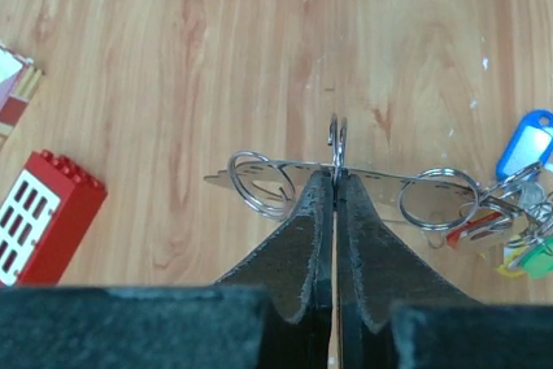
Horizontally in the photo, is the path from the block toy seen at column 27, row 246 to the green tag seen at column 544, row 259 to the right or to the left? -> Right.
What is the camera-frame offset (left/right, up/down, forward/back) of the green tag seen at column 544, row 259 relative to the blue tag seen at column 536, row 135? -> 0cm right, then 6cm down, then 1cm back.
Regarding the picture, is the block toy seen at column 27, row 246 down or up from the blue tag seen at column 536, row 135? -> Down.
